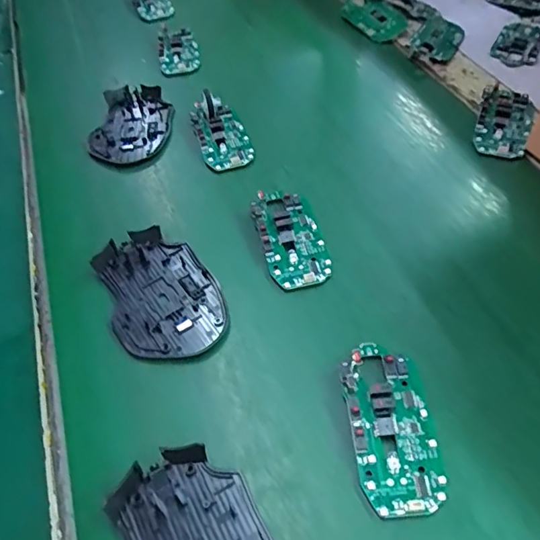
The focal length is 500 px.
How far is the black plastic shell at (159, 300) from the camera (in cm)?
35.3
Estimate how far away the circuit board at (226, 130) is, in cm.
46.5
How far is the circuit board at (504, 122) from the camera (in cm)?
44.7
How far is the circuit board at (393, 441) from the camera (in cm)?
28.4
